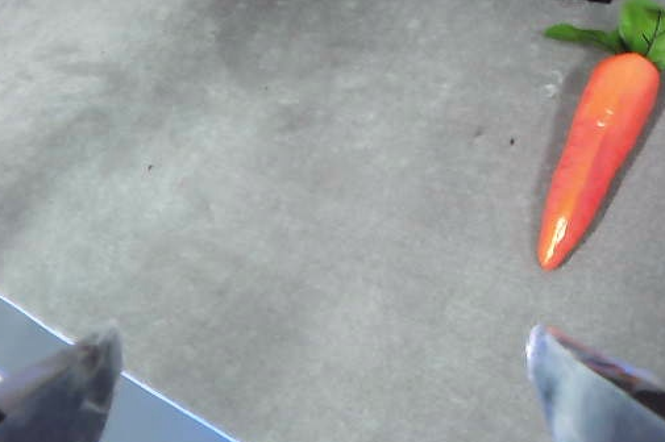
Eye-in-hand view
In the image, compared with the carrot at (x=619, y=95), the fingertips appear lower.
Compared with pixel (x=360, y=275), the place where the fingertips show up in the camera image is lower.
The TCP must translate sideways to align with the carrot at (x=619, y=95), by 16.9 cm to the right.
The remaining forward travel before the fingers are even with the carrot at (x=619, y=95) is 23.7 cm.
